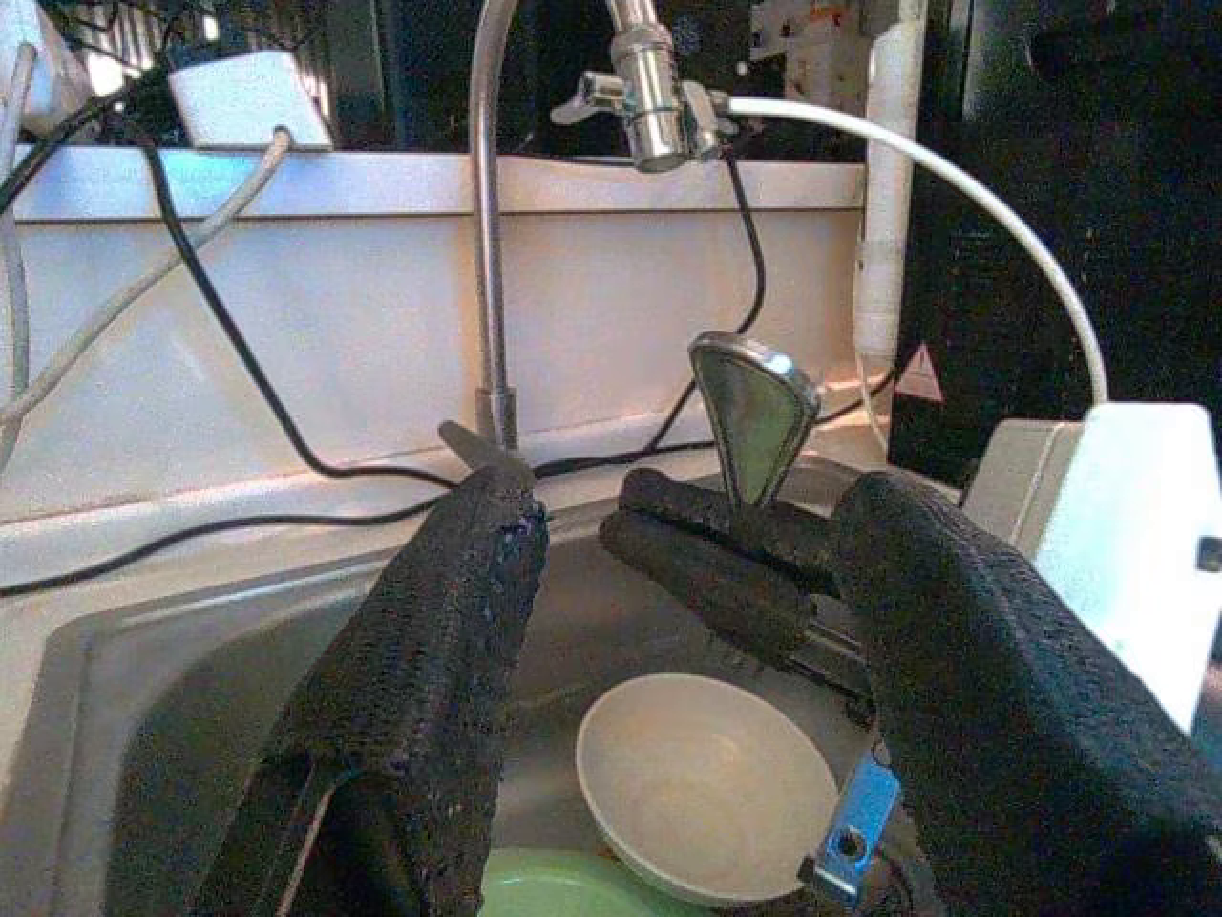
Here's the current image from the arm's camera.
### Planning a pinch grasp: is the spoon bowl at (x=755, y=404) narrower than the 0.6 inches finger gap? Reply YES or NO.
NO

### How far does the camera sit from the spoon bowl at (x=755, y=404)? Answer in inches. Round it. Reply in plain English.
I'd estimate 8 inches.

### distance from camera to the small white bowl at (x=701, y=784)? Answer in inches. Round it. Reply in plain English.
Roughly 19 inches from the viewpoint.

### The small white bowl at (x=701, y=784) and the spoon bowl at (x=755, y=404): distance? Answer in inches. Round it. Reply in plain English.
It's about 14 inches.

